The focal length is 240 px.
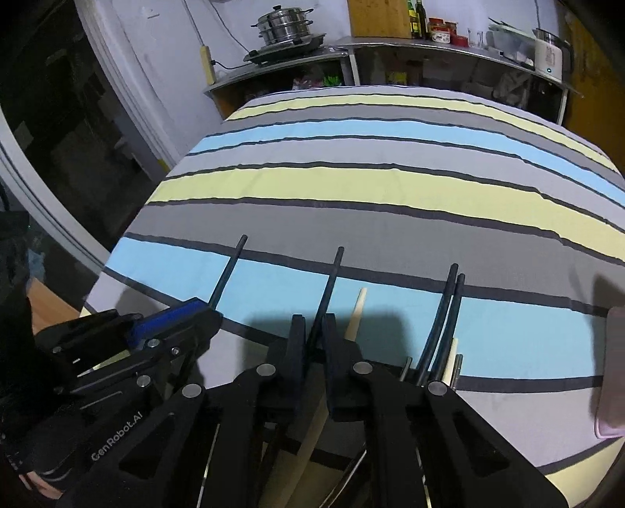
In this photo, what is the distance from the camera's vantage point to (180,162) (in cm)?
30.3

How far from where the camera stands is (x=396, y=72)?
90.4 centimetres

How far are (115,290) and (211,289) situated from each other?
0.455ft

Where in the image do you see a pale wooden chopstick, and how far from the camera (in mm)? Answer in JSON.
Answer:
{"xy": [358, 315], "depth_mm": 125}

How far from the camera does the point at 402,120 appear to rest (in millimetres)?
227

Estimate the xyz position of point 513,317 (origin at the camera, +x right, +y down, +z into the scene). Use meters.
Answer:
(0.113, 0.031, 0.096)

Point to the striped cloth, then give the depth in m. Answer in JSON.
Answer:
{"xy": [352, 188], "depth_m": 0.179}

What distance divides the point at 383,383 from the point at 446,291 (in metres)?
0.074

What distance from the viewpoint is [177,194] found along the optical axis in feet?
0.810

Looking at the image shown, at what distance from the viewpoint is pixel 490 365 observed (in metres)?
0.088

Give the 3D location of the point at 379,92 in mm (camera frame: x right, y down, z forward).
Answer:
(106, -261, 293)

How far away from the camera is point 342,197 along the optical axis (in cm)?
17.5

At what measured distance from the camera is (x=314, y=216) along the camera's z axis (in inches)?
6.73

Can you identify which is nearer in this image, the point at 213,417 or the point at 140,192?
the point at 213,417

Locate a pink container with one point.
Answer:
[613, 367]

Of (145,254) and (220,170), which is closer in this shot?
(145,254)

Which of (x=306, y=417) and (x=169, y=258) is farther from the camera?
(x=169, y=258)

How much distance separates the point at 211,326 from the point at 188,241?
0.312 feet

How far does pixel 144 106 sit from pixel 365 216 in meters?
1.165

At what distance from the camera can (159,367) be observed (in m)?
0.087
